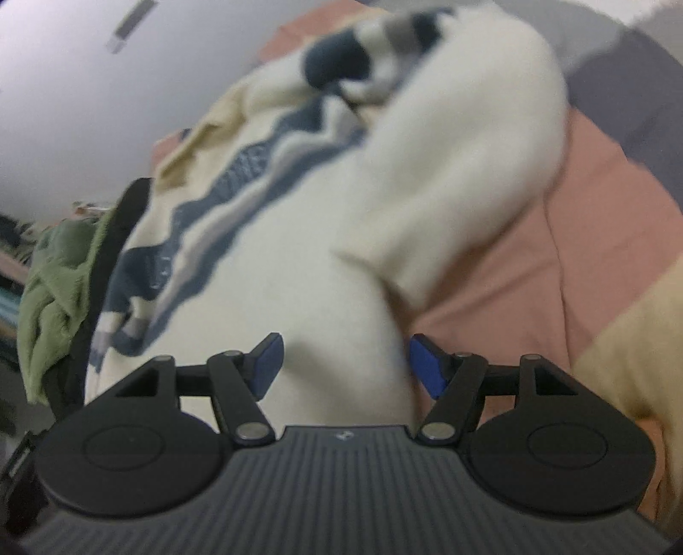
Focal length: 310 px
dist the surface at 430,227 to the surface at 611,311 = 100 millimeters
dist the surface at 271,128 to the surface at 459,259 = 260 millimeters
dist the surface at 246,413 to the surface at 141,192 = 729 millimeters
